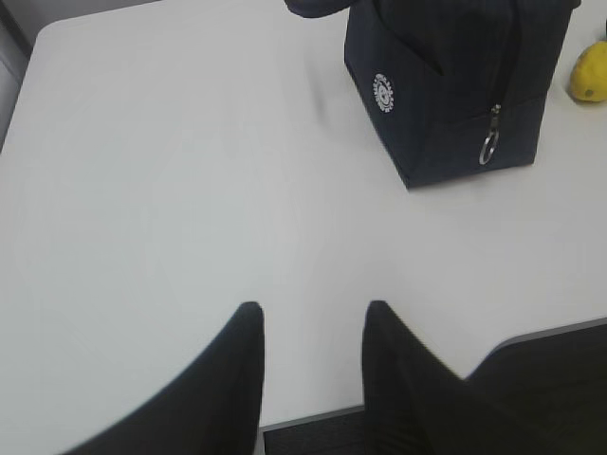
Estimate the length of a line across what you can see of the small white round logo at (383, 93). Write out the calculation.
True size ≈ 3.5 cm
Edge pixels: (382, 73), (385, 112)
Size in pixels = √((385 − 382)² + (112 − 73)²) = 39 px
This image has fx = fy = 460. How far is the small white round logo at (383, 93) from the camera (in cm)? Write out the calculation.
Distance = focal length × true size / size in pixels = 460 × 3.5 / 39 = 41.3 cm
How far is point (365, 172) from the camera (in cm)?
44.8
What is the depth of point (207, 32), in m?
0.620
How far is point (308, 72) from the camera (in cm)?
54.7
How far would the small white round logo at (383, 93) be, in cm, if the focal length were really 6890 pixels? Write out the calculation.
Distance = focal length × true size / size in pixels = 6890 × 3.5 / 39 = 618.3 cm
